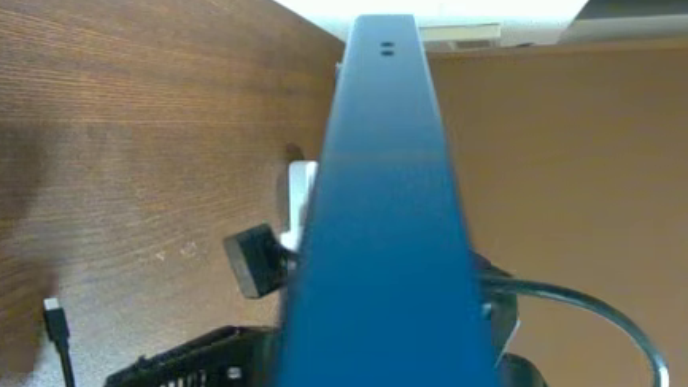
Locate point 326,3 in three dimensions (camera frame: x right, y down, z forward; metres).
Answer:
(-0.020, -0.233, 0.641)

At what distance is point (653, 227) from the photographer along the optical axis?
0.875 m

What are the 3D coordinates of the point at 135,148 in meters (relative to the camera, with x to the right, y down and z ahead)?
(-0.151, -0.033, 0.392)

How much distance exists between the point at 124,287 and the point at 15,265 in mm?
89

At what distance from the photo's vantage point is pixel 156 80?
0.414 metres

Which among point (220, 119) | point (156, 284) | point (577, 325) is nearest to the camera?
point (156, 284)

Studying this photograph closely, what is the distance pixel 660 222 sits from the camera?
0.870 meters

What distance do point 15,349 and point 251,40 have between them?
1.231 ft

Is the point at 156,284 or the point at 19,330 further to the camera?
the point at 156,284

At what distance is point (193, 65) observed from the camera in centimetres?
46.0

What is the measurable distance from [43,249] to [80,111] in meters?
0.089

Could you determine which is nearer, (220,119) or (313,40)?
(220,119)

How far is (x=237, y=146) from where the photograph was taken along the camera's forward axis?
53.4cm

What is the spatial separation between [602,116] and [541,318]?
0.394 m

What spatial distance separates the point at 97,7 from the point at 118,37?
2.4 centimetres

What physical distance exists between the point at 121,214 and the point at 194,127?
11.5cm

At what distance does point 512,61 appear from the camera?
94.5cm

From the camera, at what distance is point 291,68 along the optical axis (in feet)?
2.199

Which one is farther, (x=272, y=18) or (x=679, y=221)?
(x=679, y=221)

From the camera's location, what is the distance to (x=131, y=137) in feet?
1.268

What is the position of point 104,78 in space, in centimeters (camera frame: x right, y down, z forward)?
(-16.0, -7.7, 36.1)

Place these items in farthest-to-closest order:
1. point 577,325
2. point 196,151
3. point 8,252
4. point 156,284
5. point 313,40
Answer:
point 577,325 → point 313,40 → point 196,151 → point 156,284 → point 8,252

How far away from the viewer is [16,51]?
299 mm
